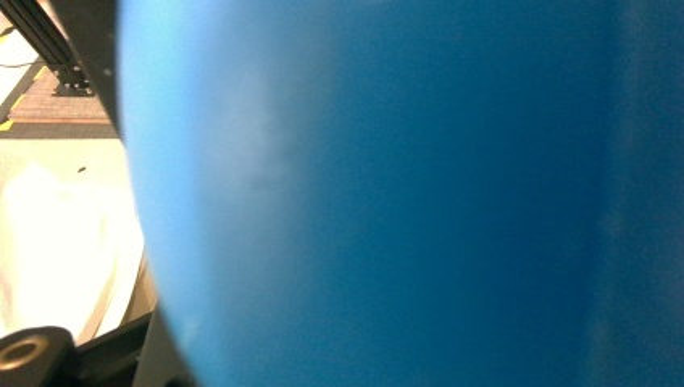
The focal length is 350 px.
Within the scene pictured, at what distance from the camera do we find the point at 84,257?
1.172ft

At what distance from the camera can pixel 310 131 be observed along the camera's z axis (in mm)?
45

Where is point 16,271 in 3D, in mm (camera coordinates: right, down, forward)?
(-294, 71, 316)

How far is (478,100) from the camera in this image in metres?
0.04

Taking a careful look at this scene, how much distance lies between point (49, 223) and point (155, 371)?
0.41 meters

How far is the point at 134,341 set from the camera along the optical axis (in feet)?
0.23

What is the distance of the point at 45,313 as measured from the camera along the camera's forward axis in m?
0.32

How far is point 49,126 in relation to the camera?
0.60 meters

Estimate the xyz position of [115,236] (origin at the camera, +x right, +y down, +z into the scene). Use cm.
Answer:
(-25.2, 4.8, 38.8)

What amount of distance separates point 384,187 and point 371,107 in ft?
0.03

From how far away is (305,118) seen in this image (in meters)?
0.04

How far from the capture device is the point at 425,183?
0.145 feet

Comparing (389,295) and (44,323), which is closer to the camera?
(389,295)

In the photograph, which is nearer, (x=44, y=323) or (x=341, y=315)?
(x=341, y=315)

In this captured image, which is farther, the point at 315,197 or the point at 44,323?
the point at 44,323

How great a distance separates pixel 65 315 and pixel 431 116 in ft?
1.36

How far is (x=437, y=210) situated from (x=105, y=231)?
1.441 ft

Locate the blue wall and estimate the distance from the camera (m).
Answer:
(404, 194), 0.045 m
